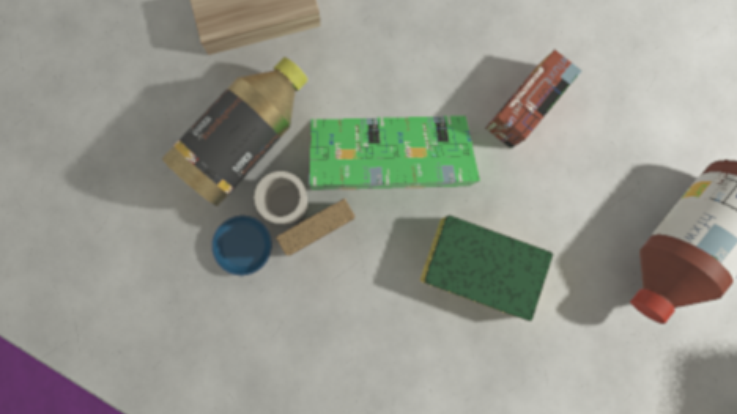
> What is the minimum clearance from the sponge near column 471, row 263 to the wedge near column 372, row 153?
0.028 m
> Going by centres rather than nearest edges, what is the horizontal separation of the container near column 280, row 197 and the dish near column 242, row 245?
0.055 m
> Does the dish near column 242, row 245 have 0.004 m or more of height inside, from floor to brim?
yep
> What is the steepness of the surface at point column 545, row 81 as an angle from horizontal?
0 deg
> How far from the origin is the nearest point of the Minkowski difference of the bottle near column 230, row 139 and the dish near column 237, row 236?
0.016 m
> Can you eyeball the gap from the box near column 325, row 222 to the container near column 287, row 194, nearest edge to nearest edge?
0.005 m
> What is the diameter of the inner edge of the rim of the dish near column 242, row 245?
0.050 m
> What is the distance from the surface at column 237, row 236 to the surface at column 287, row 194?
0.061 m
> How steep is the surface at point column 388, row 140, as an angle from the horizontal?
28 deg
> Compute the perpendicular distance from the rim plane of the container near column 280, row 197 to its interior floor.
0.040 m
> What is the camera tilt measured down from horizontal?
83 deg
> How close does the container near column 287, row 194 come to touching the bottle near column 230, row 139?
0.017 m
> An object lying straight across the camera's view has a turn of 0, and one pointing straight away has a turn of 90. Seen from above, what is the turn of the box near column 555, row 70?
50 deg
